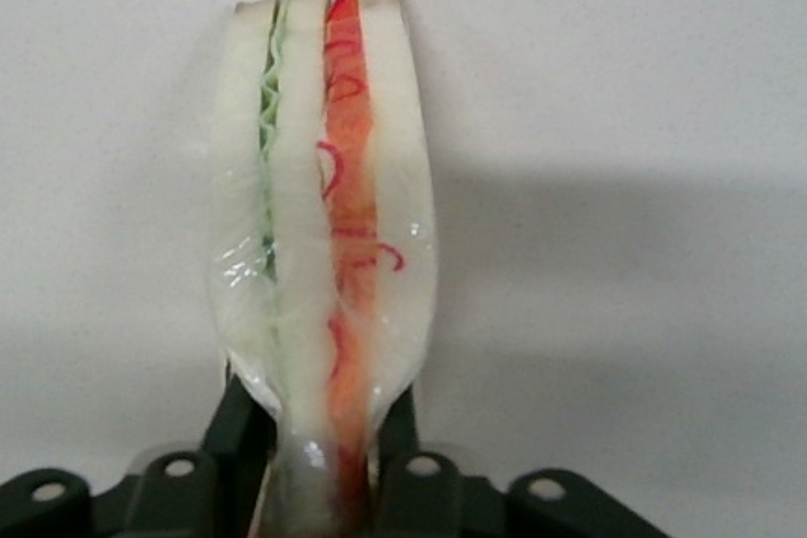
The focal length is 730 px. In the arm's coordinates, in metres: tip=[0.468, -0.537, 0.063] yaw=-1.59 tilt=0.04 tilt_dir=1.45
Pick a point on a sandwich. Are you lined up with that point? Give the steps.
Sandwich: pixel (316, 206)
Going straight down, the gripper lands at: (325, 409)
Error right in the image ~ 0.001 m
Error up in the image ~ 0.050 m
Image right, in the arm's axes = (cos(yaw), sin(yaw)) = (cos(-1.59), sin(-1.59)) = (-0.019, -1.000)
Image up, in the arm's axes = (-sin(yaw), cos(yaw)) = (1.000, -0.019)
Move = error right * image right + error up * image up = 0.001 * (-0.019, -1.000) + 0.050 * (1.000, -0.019) = (0.050, -0.002) m
Goal = tip + move = (0.468, -0.537) + (0.050, -0.002) = (0.518, -0.539) m
Length of the move = sqrt(0.050**2 + (-0.002)**2) = 0.050 m
Lined up (within 0.02 m)? 0.050 >= 0.02, so no
